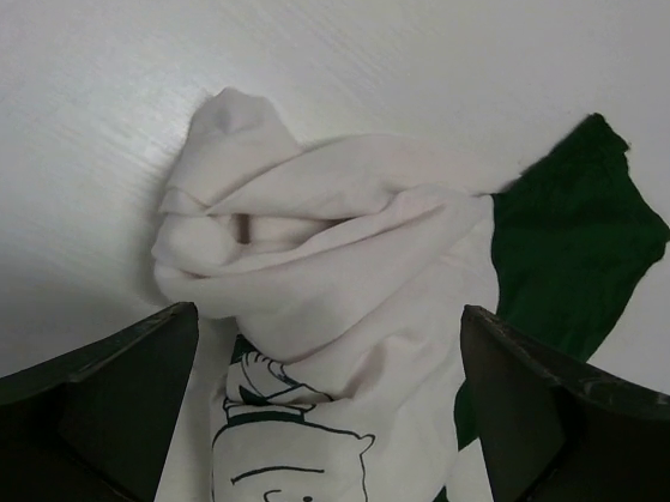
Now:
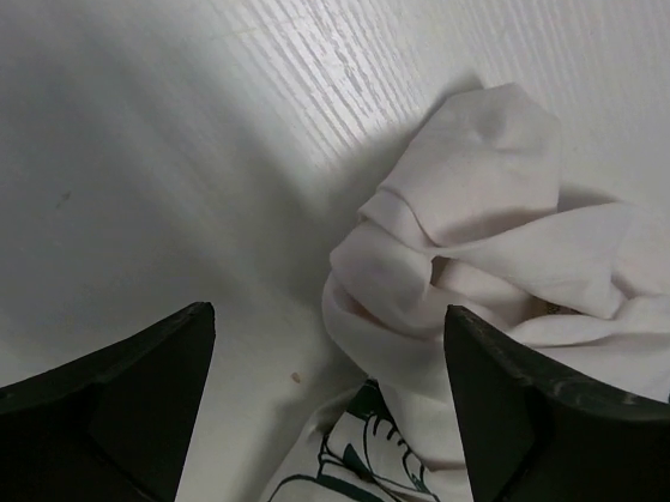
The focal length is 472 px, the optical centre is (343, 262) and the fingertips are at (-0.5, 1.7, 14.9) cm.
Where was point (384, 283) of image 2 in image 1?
[189, 248]
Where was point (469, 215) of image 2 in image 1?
[230, 181]
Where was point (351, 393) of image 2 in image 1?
[232, 352]
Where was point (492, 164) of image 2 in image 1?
[230, 142]
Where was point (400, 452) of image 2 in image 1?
[266, 365]
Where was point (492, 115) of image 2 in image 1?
[220, 113]
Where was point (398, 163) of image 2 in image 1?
[174, 170]
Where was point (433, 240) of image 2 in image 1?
[211, 206]
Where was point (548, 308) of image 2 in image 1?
[333, 224]
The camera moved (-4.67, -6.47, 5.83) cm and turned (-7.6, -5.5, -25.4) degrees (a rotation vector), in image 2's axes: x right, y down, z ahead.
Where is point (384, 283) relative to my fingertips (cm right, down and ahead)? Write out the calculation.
Same point in image 1: (189, 248)
Lens distortion: small
Corrected for the turn = (189, 248) rotated by (7.6, 5.5, 25.4) degrees = (268, 133)
Disparity in y = 133 − 283 = -150 px
Pixels from centre = 133 − 262 = -129 px
Depth = (focal length × move down − pixels from centre × move ahead) / disparity = (472 × (-6.47) − (-129) × 5.83) / (-150) = (-3053.84 − (-752.07)) / (-150) = -2301.77 / (-150) = 15.3 cm
Right of the camera = (x − centre x) × depth / focal length = (384 − 343) × 15.3 / 472 = 1.3 cm
Down from the camera = (y − centre y) × depth / focal length = (283 − 262) × 15.3 / 472 = 0.7 cm
Offset = (right, down, depth) − fingertips = (1.3, 0.7, 15.3) − (-0.5, 1.7, 14.9) = (1.8, -1.0, 0.4) cm
Is that point where the fingertips would close? maybe
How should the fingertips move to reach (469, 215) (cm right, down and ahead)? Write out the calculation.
Same point in image 1: (230, 181)
Lens distortion: small
Corrected for the turn = (230, 181) rotated by (7.6, 5.5, 25.4) degrees = (333, 86)
Disparity in x = 333 − 469 = -136 px
Pixels from centre = 333 − 343 = -10 px
Depth = (focal length × move right − pixels from centre × move ahead) / disparity = (472 × (-4.67) − (-10) × 5.83) / (-136) = (-2204.24 − (-58.3)) / (-136) = -2145.94 / (-136) = 15.8 cm
Right of the camera = (x − centre x) × depth / focal length = (469 − 343) × 15.8 / 472 = 4.2 cm
Down from the camera = (y − centre y) × depth / focal length = (215 − 262) × 15.8 / 472 = -1.6 cm
Offset = (right, down, depth) − fingertips = (4.2, -1.6, 15.8) − (-0.5, 1.7, 14.9) = (4.7, -3.3, 0.9) cm
Is that point where the fingertips would close? no
